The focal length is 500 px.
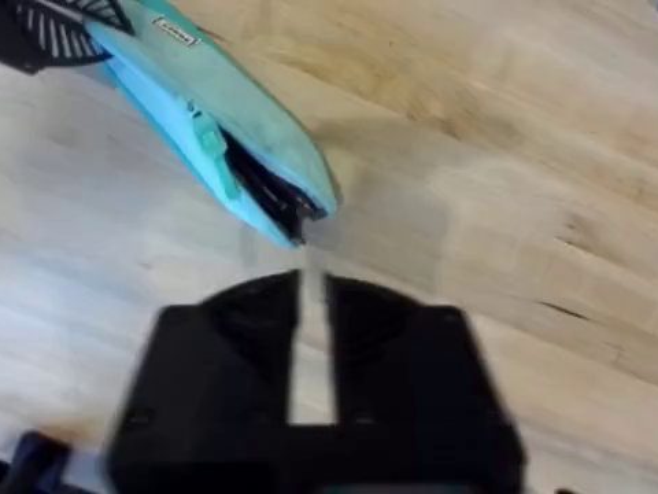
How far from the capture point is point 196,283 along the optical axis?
0.455 meters

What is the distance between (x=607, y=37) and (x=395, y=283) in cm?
27.7

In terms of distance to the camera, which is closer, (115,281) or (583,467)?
(115,281)

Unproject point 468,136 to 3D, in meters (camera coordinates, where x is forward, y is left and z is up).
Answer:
(0.443, -0.121, 0.097)

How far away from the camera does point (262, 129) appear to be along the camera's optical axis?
1.158ft

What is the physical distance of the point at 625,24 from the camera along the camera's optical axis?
0.432 m

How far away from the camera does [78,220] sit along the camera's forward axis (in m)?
0.437

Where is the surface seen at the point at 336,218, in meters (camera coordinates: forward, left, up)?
(0.451, -0.006, 0.025)

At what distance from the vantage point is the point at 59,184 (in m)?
0.430

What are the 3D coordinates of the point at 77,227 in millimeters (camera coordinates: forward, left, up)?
(439, 225, 18)

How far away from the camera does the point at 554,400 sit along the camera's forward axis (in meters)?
0.498

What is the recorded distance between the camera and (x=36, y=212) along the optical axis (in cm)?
43.4

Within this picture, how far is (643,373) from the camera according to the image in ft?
1.634

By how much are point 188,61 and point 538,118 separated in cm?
29.7

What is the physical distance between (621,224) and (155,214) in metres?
0.420

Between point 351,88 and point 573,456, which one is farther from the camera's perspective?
point 573,456

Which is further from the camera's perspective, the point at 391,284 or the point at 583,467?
the point at 583,467

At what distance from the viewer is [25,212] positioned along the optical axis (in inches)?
17.06

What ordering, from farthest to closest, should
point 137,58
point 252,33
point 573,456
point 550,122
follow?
point 573,456, point 550,122, point 252,33, point 137,58

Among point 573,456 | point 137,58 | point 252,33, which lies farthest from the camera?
point 573,456

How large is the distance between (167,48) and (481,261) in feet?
1.046

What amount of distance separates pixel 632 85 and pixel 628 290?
18.4cm

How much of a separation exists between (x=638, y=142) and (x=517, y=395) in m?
0.257
